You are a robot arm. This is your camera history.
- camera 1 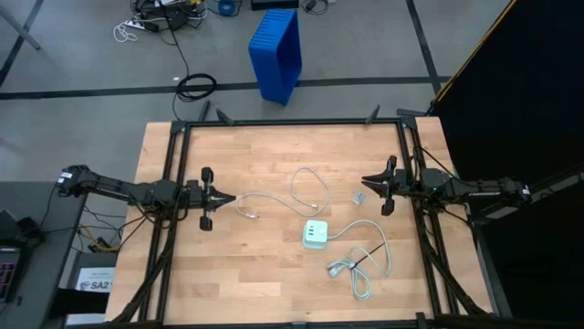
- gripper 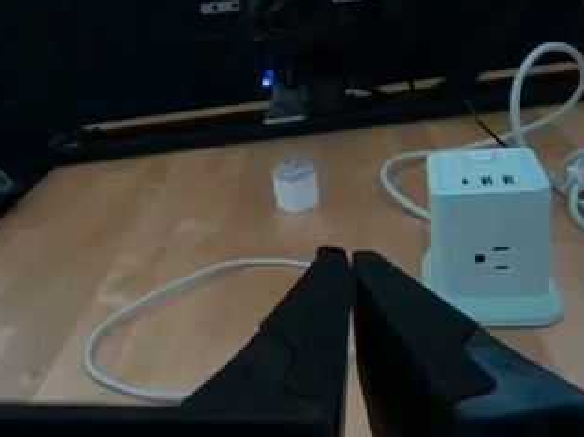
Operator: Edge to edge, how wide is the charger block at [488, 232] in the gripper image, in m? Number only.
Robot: 0.067
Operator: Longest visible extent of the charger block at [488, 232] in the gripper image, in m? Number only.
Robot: 0.110
